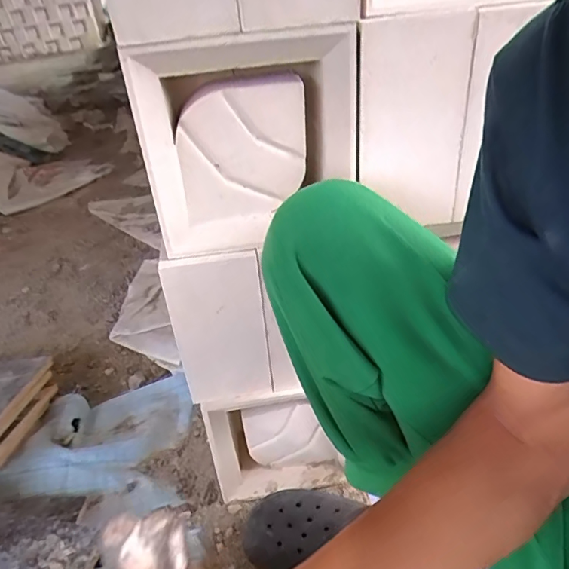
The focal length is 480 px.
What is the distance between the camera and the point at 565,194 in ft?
0.780

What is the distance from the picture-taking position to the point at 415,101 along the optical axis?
17.49 inches

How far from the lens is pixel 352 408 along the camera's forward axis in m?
0.424

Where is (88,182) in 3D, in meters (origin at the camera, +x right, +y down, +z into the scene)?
(-0.778, -0.404, 1.913)

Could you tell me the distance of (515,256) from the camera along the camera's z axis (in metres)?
0.288

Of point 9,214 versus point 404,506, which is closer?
point 404,506

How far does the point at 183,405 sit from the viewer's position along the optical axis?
0.873 metres

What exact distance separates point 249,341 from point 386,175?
24.0 cm

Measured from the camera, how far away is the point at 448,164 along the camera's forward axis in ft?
1.597

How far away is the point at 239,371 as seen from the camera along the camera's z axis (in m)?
0.579

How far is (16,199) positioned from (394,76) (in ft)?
5.248

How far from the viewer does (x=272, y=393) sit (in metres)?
0.604

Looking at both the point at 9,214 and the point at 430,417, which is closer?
the point at 430,417

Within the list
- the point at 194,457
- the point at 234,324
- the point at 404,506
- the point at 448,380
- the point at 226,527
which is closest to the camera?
the point at 404,506

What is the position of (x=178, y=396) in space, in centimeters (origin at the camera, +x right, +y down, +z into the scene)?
(-19.6, 20.7, 89.4)

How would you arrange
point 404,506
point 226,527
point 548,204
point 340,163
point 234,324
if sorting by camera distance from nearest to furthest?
1. point 548,204
2. point 404,506
3. point 340,163
4. point 234,324
5. point 226,527

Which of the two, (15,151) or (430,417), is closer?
(430,417)

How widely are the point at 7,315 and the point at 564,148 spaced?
3.938 feet

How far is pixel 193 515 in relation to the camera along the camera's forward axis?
0.684m

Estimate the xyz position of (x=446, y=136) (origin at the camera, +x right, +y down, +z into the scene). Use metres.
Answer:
(0.159, -0.145, 0.470)

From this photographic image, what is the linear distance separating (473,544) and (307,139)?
1.229 ft

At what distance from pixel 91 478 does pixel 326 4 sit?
0.721 meters

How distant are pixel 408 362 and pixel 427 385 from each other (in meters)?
0.027
